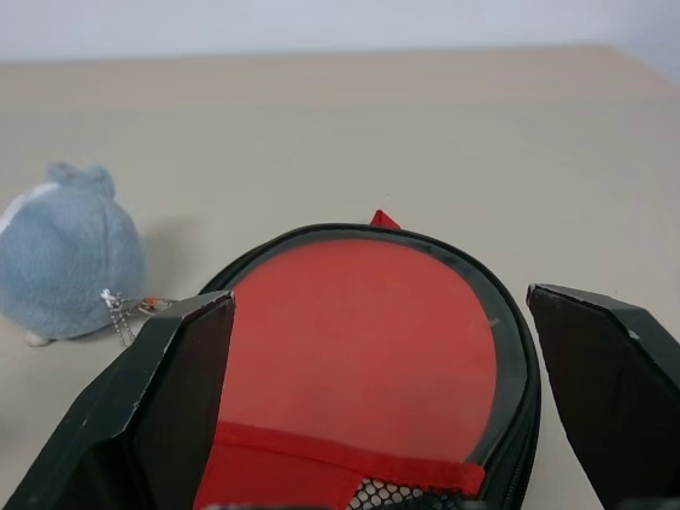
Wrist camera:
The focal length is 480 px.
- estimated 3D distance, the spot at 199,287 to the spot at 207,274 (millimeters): 12
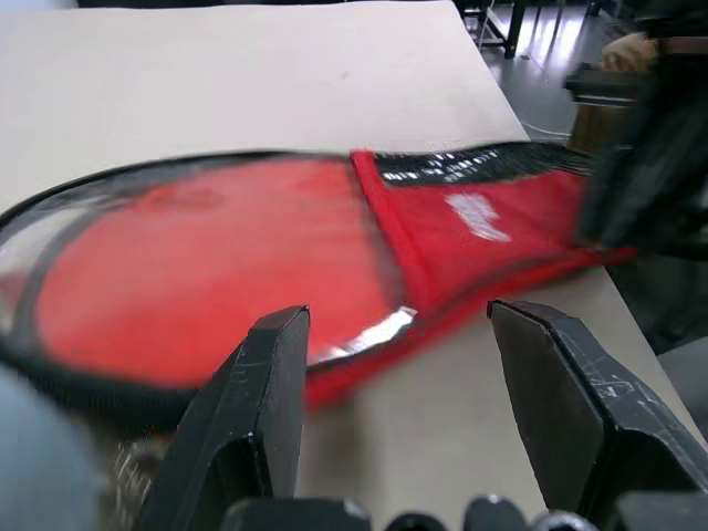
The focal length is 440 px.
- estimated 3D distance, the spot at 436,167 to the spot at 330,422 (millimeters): 141
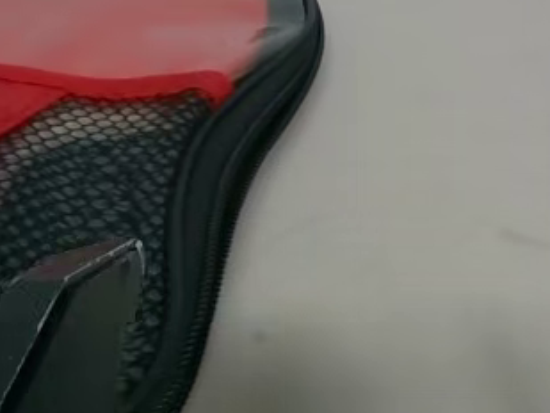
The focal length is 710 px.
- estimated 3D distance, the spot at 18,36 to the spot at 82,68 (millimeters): 29
